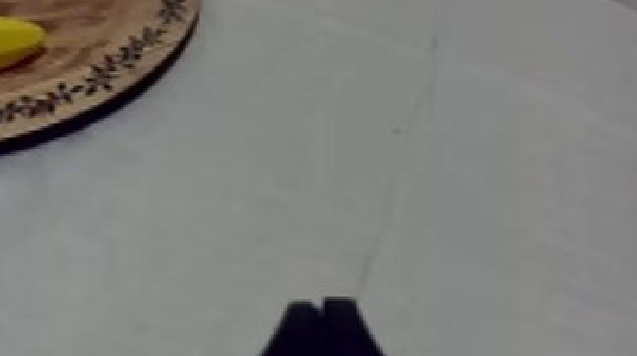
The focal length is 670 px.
- Distance of the spot at pixel (38, 113) from the lens in cm? Reply in plain English.
- Estimated at 34.1 cm.
- Judge whether the spot at pixel (315, 332) lies more than 20 cm away from the camera.
- Nope
- How far away does the spot at pixel (80, 351) sit from the point where this was shot in cm? Reply in plain English.
- Depth: 26.8 cm.
- Say how far the spot at pixel (377, 40) is from the spot at pixel (315, 332). In cm, please. Reply in plain English.
- Approximately 38.7 cm.
- Tell me the distance between the camera and the spot at pixel (377, 40). In cm, please. Reply in plain English.
- 46.2 cm, roughly.
- Determine the distance from the spot at pixel (498, 132) to the spot at pixel (80, 351). In cm, please. Reply in plain English.
- It's about 28.4 cm.
- What distance separates the spot at pixel (498, 132) from the camera in cm? Reply in plain English.
- The depth is 41.9 cm.
- Report the point-to-point distance between the spot at pixel (263, 14) and the spot at pixel (83, 341). In cm, please. Reply in plain English.
- They're about 26.8 cm apart.
